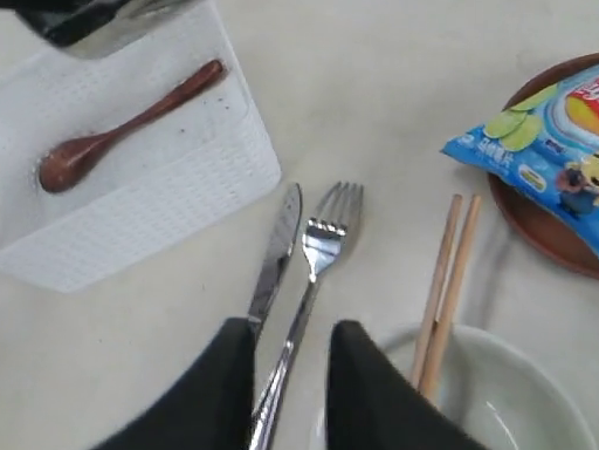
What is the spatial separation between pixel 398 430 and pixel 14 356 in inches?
16.51

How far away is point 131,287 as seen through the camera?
41.8 centimetres

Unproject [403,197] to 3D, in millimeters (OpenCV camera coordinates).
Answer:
(69, -18, 387)

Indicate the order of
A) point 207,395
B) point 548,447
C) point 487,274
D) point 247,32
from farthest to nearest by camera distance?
point 247,32 → point 487,274 → point 548,447 → point 207,395

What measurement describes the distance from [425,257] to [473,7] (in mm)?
199

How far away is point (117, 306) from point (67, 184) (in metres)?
0.124

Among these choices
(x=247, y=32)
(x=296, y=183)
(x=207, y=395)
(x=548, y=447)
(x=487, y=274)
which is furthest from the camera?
(x=247, y=32)

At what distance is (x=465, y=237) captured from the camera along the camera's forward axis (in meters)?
0.306

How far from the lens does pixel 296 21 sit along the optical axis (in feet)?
1.560

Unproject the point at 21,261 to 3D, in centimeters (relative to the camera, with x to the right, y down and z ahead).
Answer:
(-18.2, 2.4, 37.3)

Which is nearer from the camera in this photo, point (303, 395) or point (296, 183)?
point (303, 395)

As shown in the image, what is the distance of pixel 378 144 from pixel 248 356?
0.325 meters

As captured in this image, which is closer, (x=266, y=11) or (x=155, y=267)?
(x=155, y=267)

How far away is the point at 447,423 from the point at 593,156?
10.23 inches

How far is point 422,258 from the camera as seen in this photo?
366mm

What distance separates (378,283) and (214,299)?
0.112 meters

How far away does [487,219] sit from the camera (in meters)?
0.364

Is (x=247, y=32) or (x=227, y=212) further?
(x=247, y=32)

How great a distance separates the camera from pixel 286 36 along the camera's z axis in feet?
1.550

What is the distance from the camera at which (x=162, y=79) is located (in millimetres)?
485

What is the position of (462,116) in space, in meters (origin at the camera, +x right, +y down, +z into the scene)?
(0.111, -0.074, 0.398)

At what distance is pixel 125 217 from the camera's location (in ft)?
1.220

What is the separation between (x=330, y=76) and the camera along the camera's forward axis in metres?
0.443
